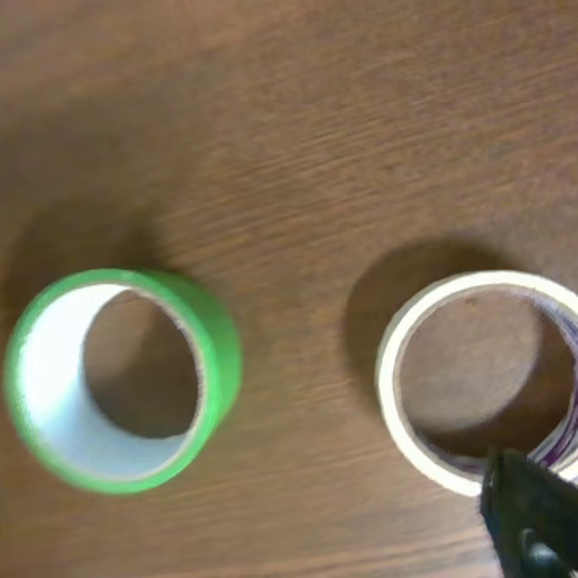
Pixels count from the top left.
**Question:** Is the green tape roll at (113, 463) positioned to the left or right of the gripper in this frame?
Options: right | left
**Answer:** left

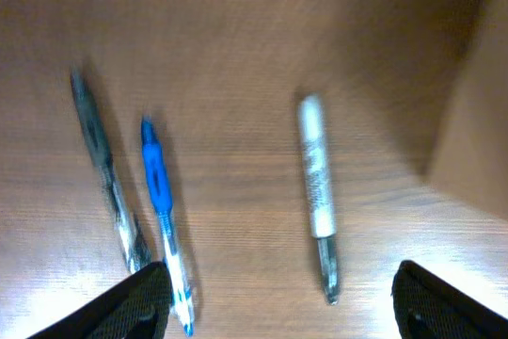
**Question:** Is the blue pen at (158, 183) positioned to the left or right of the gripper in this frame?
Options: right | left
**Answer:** left

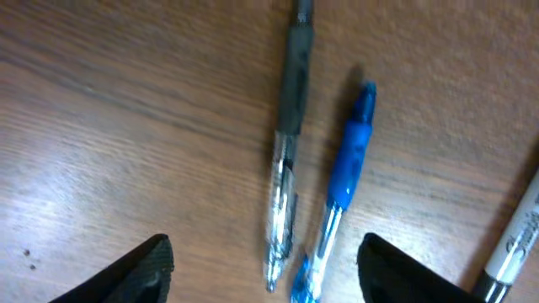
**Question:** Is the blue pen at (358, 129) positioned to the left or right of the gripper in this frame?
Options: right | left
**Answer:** right

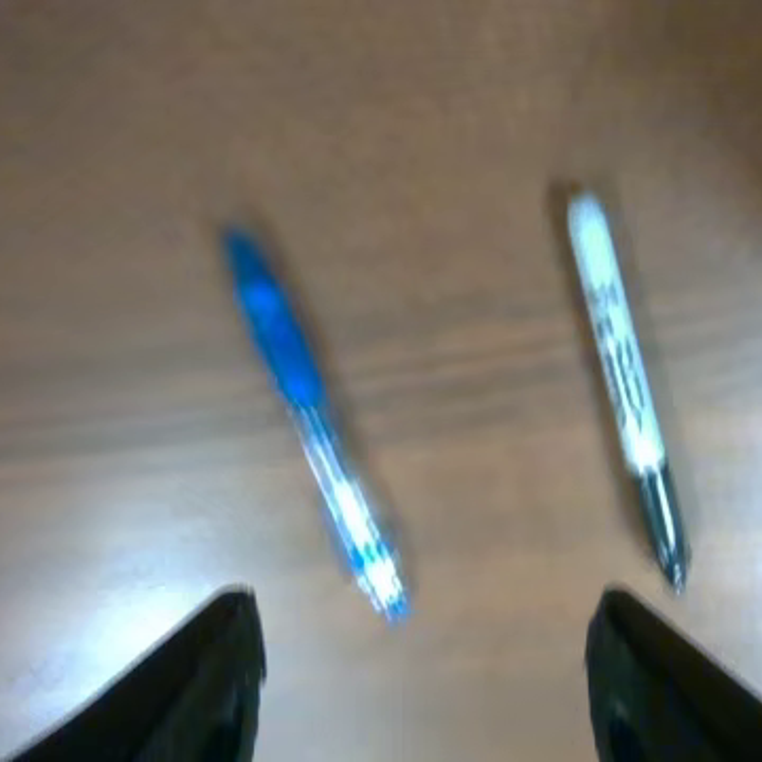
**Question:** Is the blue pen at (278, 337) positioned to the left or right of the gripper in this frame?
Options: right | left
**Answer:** left

